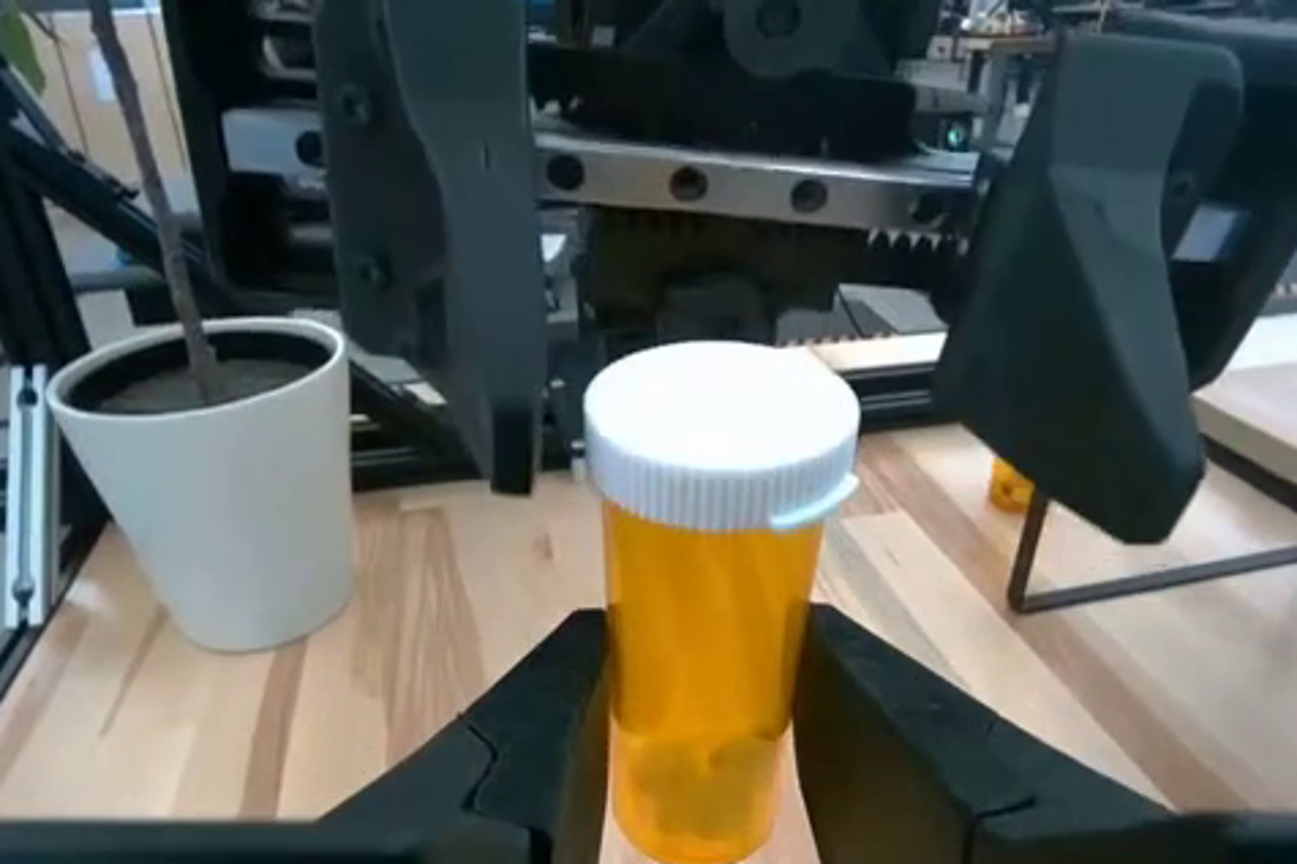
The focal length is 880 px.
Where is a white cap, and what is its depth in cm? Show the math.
Position in the image: (723, 421)
Endpoints: (587, 436), (856, 436)
Span in pixels = 856 - 587 = 269 px
True span ≈ 2.6 cm
Depth = focal length · true span / span in pixels = 880 · 2.6 / 269 = 8.5 cm
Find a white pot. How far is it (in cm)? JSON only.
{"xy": [222, 478], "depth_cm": 39.7}
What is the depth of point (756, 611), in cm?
9.0
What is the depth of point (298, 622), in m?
0.46
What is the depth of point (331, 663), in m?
0.45
